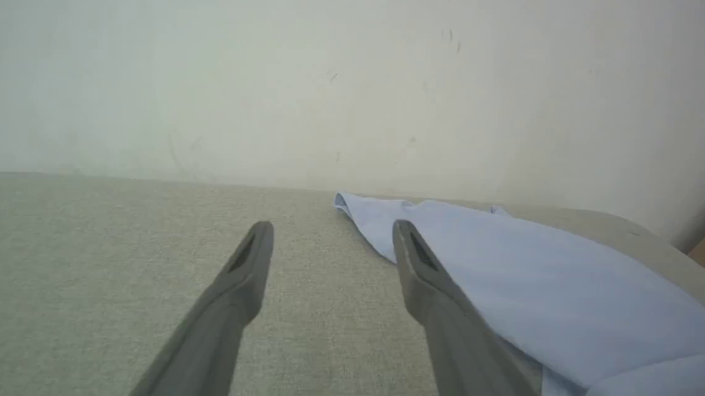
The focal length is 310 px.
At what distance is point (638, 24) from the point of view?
484 mm

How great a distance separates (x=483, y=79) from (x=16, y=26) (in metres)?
0.66

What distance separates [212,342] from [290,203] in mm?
301

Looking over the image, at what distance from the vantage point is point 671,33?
504mm

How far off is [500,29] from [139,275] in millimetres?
546

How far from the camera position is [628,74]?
537 mm

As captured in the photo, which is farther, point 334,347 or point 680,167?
point 680,167

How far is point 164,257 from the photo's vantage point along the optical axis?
24.7cm

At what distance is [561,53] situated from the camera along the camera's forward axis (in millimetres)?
491

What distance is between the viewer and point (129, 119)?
43.7cm

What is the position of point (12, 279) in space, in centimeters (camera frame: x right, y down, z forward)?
(-24.2, 5.9, 20.2)

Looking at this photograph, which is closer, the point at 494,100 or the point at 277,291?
the point at 277,291

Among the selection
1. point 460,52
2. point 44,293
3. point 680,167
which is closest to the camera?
point 44,293

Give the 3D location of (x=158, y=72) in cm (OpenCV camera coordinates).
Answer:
(-27.2, -17.6, 40.9)

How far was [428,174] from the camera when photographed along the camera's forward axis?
1.926 feet

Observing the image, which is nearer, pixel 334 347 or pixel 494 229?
pixel 334 347

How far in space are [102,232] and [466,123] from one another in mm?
528

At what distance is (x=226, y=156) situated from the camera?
498mm

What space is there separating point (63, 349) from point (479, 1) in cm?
57.0

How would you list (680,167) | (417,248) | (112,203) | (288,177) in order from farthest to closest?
(680,167) > (288,177) > (112,203) > (417,248)

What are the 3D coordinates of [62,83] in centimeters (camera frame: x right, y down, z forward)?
(-40.2, -15.9, 39.3)

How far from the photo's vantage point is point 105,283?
21.4 cm

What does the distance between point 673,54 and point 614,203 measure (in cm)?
35.2
